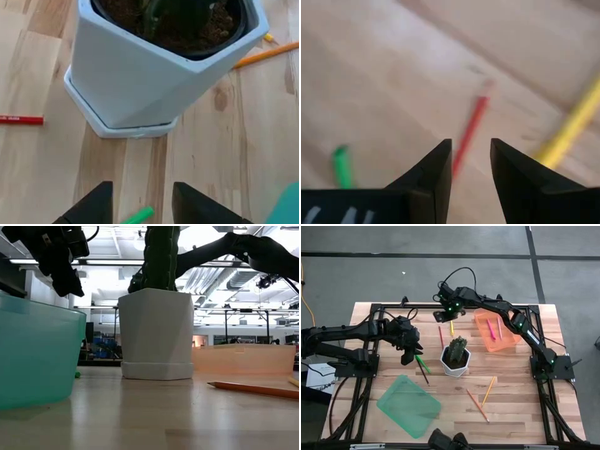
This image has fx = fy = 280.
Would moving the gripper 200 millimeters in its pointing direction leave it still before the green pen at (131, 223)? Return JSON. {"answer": false}
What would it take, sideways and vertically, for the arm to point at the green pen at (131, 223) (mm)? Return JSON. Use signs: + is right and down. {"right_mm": -2, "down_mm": 99}
